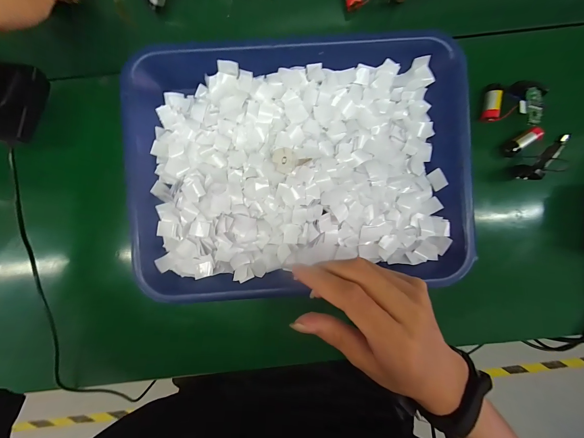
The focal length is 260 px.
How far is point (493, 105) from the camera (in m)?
0.273
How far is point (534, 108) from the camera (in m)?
0.260
